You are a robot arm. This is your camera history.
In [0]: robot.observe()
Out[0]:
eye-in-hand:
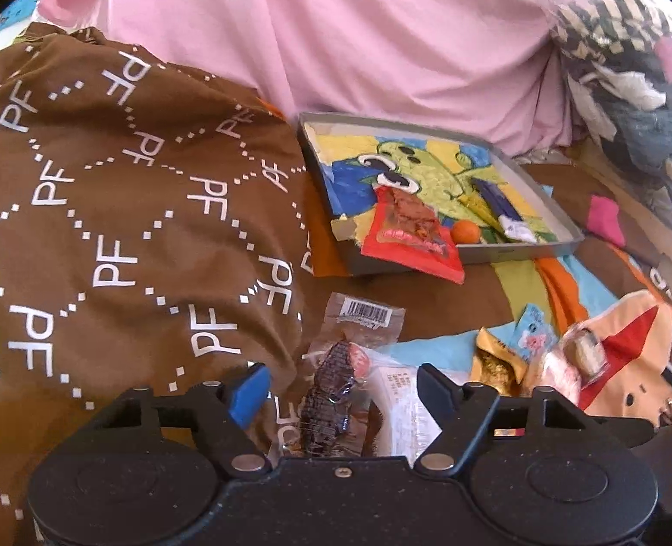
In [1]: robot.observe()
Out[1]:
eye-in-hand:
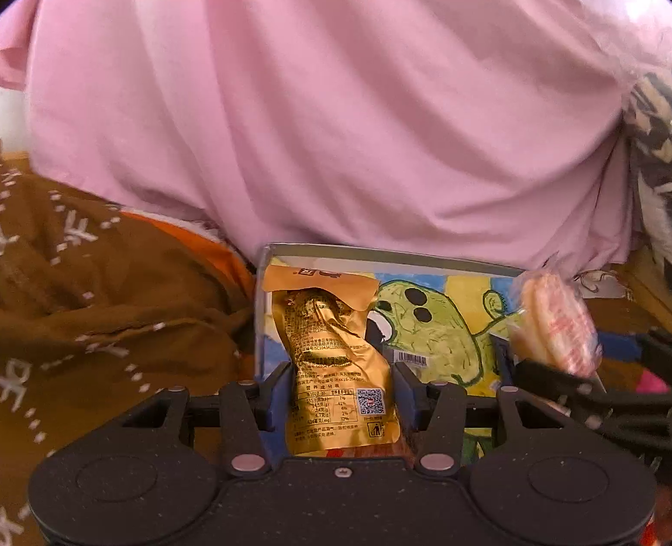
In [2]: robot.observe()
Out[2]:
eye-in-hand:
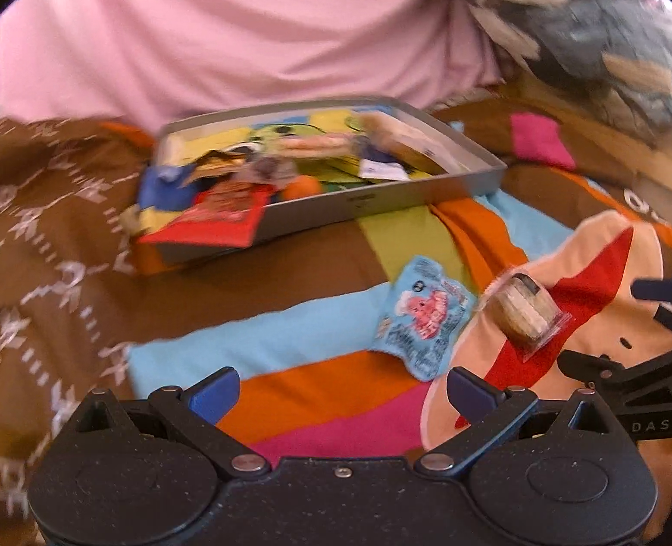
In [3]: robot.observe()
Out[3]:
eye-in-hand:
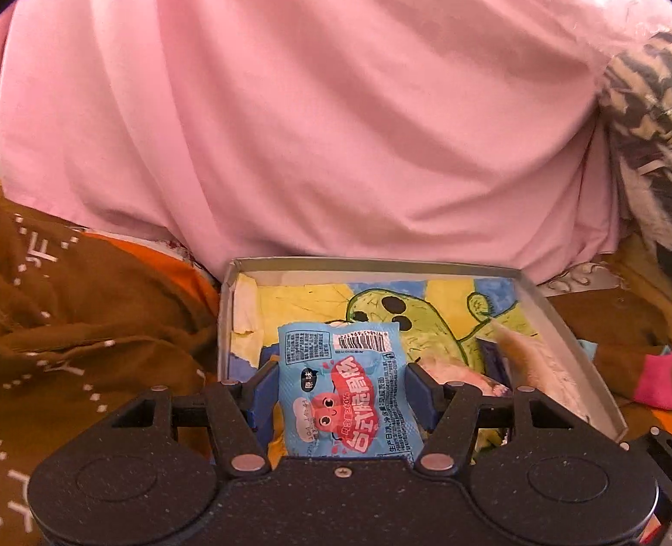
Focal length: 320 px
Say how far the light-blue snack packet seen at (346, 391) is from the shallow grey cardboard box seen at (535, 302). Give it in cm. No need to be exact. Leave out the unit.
32
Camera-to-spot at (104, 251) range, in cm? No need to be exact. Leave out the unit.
18
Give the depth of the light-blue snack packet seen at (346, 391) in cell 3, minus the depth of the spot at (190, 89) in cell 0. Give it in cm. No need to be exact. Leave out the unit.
-4
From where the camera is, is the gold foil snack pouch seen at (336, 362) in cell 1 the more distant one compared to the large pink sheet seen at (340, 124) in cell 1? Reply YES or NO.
NO
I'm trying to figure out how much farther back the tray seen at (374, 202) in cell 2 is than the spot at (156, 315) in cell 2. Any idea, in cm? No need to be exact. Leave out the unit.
5
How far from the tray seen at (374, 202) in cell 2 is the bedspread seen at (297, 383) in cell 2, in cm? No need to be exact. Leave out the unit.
16
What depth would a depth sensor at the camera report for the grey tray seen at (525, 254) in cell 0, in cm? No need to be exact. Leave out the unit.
32
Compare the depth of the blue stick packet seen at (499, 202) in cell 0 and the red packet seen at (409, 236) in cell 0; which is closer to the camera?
red packet
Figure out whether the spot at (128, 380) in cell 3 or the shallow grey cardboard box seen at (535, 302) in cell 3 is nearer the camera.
spot at (128, 380) in cell 3
